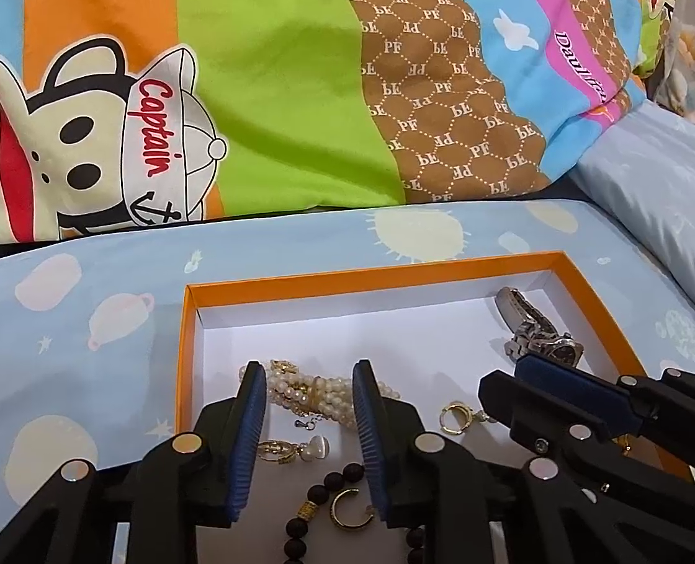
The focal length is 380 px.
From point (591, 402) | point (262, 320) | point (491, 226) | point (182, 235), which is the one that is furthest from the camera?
point (491, 226)

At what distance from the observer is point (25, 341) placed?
0.149 metres

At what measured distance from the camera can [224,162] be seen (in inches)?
10.61

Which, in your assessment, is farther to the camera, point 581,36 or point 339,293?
point 581,36

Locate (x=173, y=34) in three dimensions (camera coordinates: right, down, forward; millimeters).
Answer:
(-128, -190, 224)

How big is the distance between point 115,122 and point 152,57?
59 millimetres

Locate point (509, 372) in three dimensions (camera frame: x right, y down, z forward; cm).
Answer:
(8.3, 4.6, 17.8)

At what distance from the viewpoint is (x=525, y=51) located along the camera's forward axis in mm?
339

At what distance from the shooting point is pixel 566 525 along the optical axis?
2.22 inches

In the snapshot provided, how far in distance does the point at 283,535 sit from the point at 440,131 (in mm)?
310

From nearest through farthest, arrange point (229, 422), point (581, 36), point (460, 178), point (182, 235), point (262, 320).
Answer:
1. point (229, 422)
2. point (262, 320)
3. point (182, 235)
4. point (460, 178)
5. point (581, 36)

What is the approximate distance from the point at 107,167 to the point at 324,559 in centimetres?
26.7

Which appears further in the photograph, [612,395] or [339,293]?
[339,293]

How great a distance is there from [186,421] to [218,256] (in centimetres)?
11.2

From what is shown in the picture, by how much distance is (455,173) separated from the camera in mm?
294

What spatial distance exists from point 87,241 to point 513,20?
477 millimetres

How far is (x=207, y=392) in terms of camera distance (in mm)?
152

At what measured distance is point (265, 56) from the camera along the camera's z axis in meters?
0.253

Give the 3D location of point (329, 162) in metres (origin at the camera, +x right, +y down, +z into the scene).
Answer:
(-0.013, -0.094, 0.289)

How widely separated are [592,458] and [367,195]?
9.96 inches

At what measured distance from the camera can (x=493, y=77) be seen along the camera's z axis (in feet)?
1.052

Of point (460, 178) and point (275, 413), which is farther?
point (460, 178)

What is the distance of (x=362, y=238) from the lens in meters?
0.235
